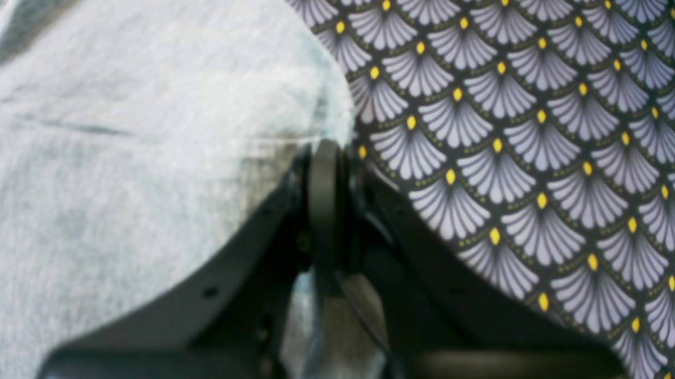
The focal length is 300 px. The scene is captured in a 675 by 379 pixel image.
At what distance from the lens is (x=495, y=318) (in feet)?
0.170

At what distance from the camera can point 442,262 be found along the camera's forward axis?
6.7 cm

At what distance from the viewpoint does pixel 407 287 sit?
0.226 feet

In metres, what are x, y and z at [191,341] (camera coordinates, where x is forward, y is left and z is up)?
(0.047, 0.023, -0.024)

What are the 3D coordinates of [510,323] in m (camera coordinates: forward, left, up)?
(0.051, -0.030, -0.023)

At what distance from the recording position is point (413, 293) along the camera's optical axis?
6.6 centimetres

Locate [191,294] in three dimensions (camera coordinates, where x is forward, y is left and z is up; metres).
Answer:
(0.058, 0.028, -0.020)

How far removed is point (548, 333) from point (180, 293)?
2.61 inches

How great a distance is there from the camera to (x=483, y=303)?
0.183 feet

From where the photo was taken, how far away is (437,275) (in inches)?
2.47

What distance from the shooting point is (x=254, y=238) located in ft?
0.246

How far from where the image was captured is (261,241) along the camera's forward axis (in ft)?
0.243

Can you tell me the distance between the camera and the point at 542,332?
5.0cm
